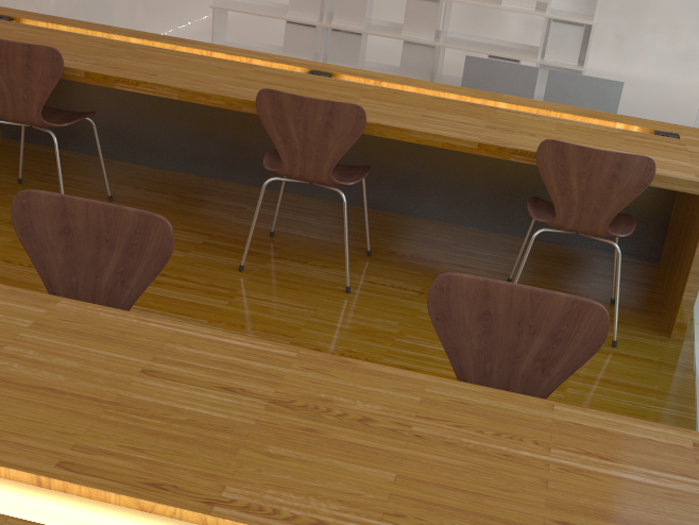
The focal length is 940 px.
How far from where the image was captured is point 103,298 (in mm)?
2208

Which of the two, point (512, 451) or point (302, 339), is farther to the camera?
point (302, 339)

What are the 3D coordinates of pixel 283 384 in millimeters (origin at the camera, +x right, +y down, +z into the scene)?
(-119, 220, 1709)

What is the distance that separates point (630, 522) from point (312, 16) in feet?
20.4

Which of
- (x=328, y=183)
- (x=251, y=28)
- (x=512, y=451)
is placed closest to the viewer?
(x=512, y=451)

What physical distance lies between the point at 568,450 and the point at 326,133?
185 centimetres

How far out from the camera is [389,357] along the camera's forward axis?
3044 mm

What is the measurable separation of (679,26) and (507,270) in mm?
7738

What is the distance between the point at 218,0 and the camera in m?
7.36

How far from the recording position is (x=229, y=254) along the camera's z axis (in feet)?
11.9

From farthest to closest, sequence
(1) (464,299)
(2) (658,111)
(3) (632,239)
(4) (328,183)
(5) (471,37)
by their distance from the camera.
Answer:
(2) (658,111)
(5) (471,37)
(3) (632,239)
(4) (328,183)
(1) (464,299)

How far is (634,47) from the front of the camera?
10.6m

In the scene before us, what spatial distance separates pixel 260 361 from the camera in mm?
1772

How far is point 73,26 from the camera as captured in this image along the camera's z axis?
415 centimetres

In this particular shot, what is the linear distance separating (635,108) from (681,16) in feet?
6.28

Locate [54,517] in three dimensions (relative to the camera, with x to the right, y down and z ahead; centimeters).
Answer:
(-42, 36, 137)

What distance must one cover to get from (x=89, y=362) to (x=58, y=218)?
59cm

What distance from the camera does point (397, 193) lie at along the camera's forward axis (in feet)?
13.7

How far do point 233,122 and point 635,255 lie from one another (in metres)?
1.87

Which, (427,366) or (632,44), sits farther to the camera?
(632,44)

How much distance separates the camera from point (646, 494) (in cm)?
151

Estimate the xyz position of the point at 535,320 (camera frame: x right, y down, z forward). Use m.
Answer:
(0.40, 0.12, 2.00)

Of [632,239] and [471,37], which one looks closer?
[632,239]
